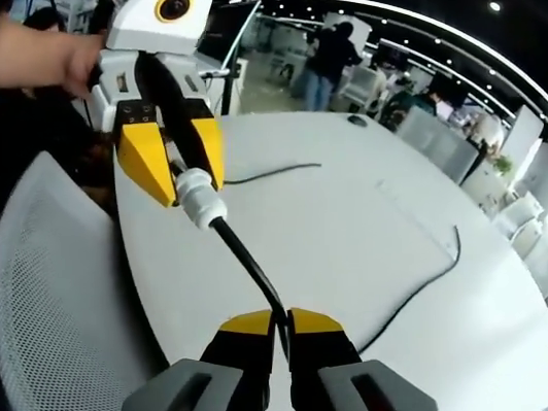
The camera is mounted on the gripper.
Q1. Please give distance of the point at (228, 34) from the point at (173, 210).
Options: 21.1 inches | 10.2 inches
A1. 21.1 inches

Q2. Please give distance of the point at (136, 273) from the point at (350, 260).
Options: 26.3 inches | 13.0 inches
A2. 13.0 inches

Q3. Please give distance of the point at (257, 55) from the point at (299, 37).
Options: 88.2 inches | 42.3 inches
A3. 42.3 inches

Q4. Tell which is farther away: the point at (228, 34) or the point at (173, 210).
Options: the point at (228, 34) | the point at (173, 210)
A4. the point at (228, 34)

Q5. what is distance of the point at (350, 260) to the camera
Options: 13.5 inches | 3.3 inches | 27.3 inches | 6.6 inches
A5. 13.5 inches

